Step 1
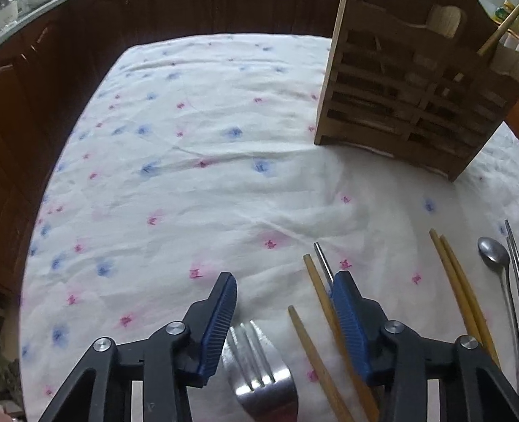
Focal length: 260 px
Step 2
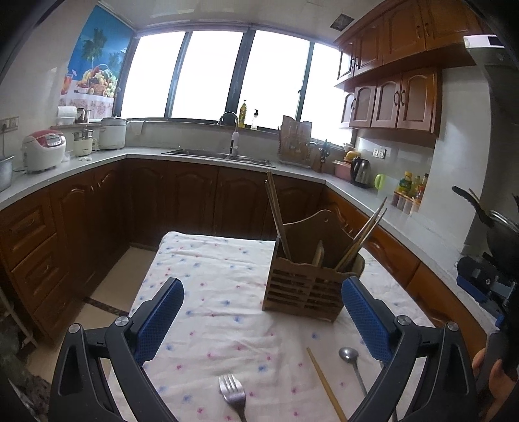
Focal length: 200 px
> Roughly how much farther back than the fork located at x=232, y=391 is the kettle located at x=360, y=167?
1301 millimeters
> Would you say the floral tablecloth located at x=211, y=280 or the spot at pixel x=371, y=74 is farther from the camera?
the spot at pixel x=371, y=74
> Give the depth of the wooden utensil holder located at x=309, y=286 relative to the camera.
325 millimeters
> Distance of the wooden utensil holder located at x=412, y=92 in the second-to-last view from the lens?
154 millimeters
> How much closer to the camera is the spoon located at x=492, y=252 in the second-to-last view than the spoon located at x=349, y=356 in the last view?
105 millimeters
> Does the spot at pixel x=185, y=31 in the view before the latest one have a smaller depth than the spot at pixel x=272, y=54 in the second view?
yes
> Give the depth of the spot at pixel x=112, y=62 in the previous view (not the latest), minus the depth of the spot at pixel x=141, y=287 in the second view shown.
730 millimeters
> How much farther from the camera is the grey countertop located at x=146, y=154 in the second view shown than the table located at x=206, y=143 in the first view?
1013 millimeters
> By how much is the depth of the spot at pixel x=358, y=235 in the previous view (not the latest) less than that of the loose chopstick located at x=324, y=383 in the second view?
42 millimeters
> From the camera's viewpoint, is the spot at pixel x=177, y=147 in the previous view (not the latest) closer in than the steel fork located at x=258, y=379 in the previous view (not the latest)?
no
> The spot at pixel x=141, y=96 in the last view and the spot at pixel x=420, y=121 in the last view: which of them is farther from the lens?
the spot at pixel x=141, y=96 in the last view
